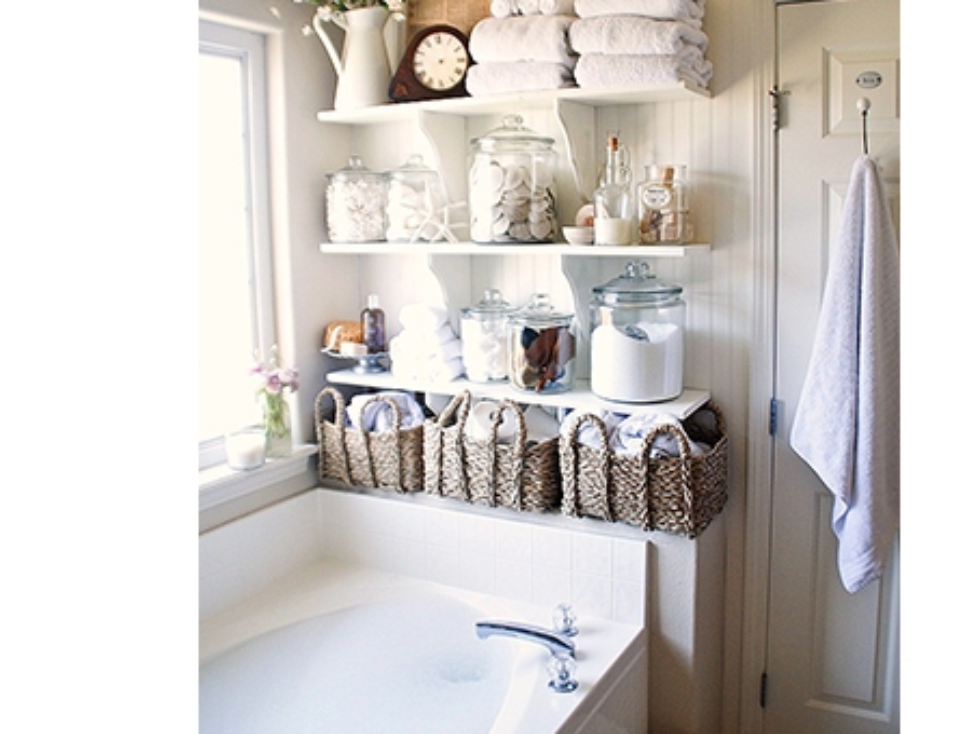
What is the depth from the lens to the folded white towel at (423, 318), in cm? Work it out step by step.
Opposite edges: (398, 319), (453, 325)
Actual size across the view ≈ 14.3 cm
Size in the image = √((453 − 398)² + (325 − 319)²) = 55 px
Focal length ≈ 920 px
Depth = focal length × actual size ÷ size in the image = 920 × 14.3 ÷ 55 = 239.2 cm
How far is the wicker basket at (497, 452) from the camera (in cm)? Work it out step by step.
Opposite edges: (422, 452), (559, 452)
Actual size across the view ≈ 33.2 cm
Size in the image = 559 − 422 = 137 px
Depth = focal length × actual size ÷ size in the image = 920 × 33.2 ÷ 137 = 222.9 cm
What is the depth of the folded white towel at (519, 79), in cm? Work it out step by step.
Opposite edges: (465, 81), (572, 73)
Actual size across the view ≈ 24.6 cm
Size in the image = √((572 − 465)² + (81 − 73)²) = 107 px
Depth = focal length × actual size ÷ size in the image = 920 × 24.6 ÷ 107 = 211.5 cm
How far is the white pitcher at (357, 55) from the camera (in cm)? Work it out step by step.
Opposite edges: (352, 9), (352, 110)
Actual size across the view ≈ 25.8 cm
Size in the image = 110 − 9 = 101 px
Depth = focal length × actual size ÷ size in the image = 920 × 25.8 ÷ 101 = 235.0 cm
